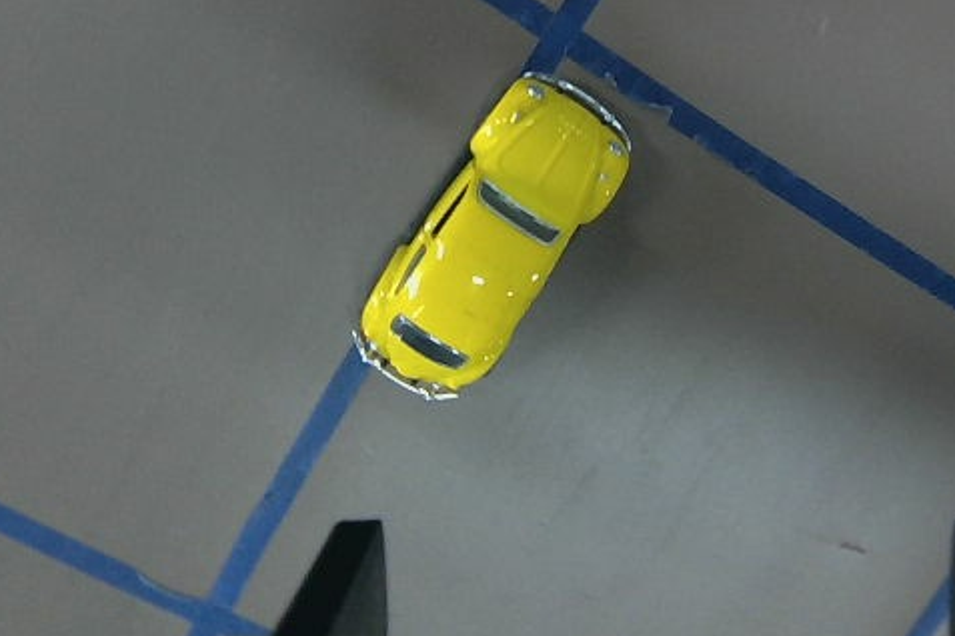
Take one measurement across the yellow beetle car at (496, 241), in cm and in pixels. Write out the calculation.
Physical size ≈ 4.3 cm
Edges: (437, 200), (547, 277)
Size in pixels = √((547 − 437)² + (277 − 200)²) = 134 px
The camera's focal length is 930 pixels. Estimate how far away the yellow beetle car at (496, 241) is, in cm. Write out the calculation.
Distance from the camera = focal length × physical size / size in pixels = 930 × 4.3 / 134 = 29.8 cm
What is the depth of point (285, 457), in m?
0.32
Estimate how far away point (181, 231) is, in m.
0.30
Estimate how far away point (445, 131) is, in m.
0.30
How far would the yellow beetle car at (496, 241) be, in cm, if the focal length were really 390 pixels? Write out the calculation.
Distance from the camera = focal length × physical size / size in pixels = 390 × 4.3 / 134 = 12.5 cm
